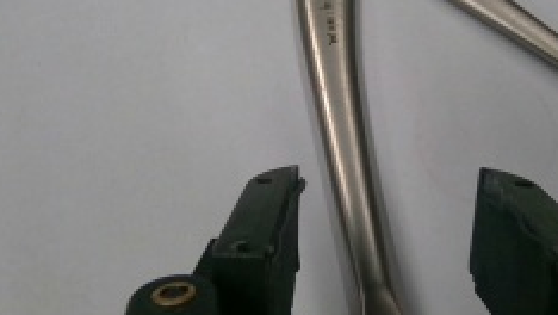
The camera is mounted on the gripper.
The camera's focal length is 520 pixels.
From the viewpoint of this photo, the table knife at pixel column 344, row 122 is 5.6 in away.
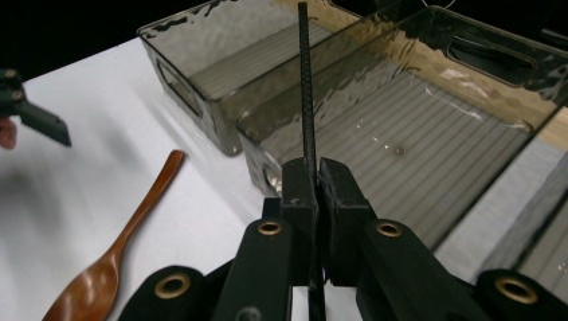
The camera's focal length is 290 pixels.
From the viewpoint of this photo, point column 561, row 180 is 10.1 in away.
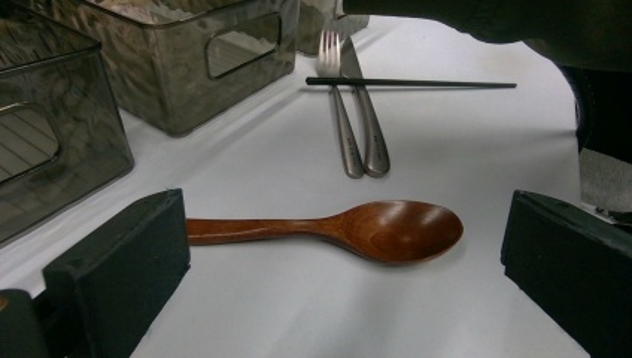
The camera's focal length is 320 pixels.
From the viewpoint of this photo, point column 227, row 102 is 9.9 in away.
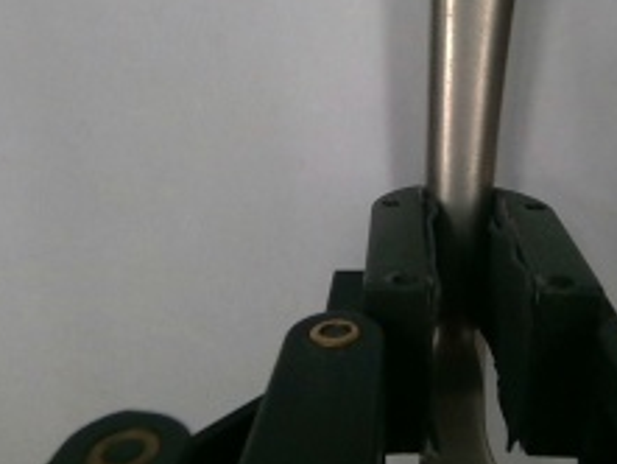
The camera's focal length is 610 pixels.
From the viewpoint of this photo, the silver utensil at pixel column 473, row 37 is 3.1 in away.
